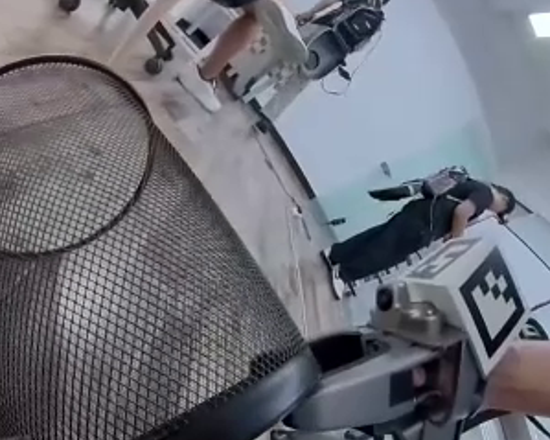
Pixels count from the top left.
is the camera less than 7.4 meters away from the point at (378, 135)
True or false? true
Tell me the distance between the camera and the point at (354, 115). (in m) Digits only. 3.5
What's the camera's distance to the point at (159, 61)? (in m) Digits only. 1.0
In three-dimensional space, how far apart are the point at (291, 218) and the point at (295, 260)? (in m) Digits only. 0.5
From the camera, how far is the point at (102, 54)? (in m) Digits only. 0.7
